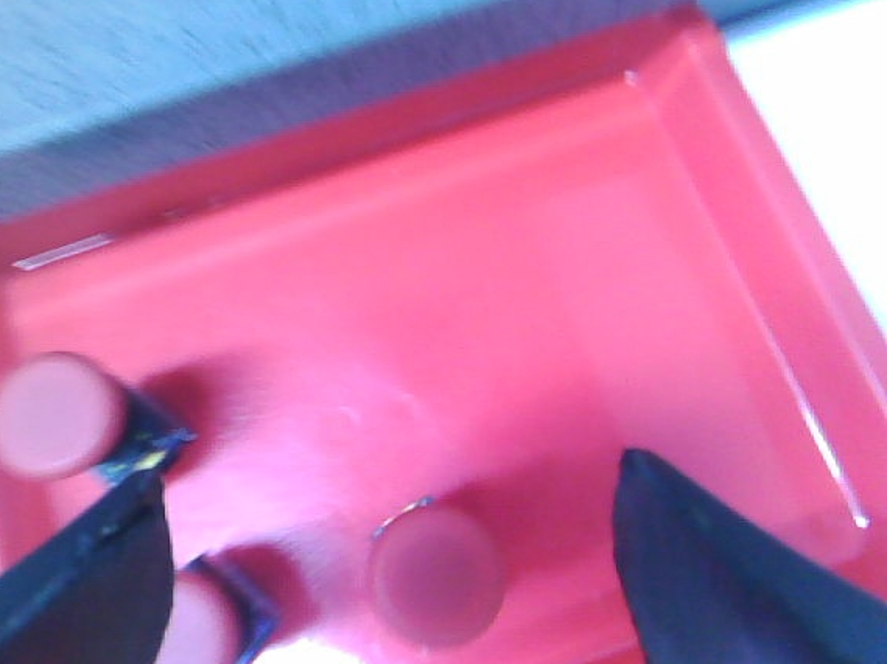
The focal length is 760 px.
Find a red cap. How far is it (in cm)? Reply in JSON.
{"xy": [55, 420], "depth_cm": 23.0}
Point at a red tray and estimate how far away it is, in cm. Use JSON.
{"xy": [394, 304], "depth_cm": 31.5}
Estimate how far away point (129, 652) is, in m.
0.096
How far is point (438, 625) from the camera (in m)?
0.212
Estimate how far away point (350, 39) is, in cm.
24.0
